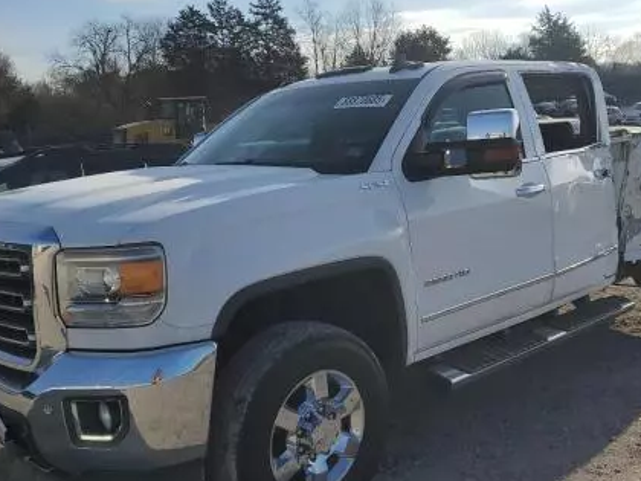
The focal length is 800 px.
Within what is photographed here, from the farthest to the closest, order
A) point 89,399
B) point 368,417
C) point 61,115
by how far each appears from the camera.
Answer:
1. point 61,115
2. point 368,417
3. point 89,399

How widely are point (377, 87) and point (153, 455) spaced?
2.36 m

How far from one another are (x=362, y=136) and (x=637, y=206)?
255 centimetres

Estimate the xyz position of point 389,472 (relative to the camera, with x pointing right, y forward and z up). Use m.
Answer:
(0.36, 4.09, -1.19)

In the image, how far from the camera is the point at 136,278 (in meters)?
2.99

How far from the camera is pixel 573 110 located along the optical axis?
5.29 m

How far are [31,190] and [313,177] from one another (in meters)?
1.38

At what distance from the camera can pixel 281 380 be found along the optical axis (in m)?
3.22

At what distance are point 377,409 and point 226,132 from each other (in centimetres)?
212

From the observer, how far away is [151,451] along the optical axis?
295 centimetres

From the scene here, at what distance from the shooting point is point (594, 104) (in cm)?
537

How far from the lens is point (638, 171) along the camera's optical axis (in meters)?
5.58

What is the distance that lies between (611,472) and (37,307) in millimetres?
2811

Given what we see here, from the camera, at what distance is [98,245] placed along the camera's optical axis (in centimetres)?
300

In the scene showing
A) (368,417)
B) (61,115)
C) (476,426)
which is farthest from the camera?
(61,115)

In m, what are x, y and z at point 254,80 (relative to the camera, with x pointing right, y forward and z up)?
(-5.71, 69.99, 13.85)

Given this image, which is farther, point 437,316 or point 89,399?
point 437,316

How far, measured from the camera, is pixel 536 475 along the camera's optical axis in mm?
3959

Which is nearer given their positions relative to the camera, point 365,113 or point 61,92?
point 365,113

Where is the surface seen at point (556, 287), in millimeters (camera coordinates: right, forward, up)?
(1409, 4731, -282)

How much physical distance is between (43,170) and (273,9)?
7261cm

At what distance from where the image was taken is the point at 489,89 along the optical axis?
458 centimetres

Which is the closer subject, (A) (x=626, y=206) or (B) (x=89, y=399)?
(B) (x=89, y=399)
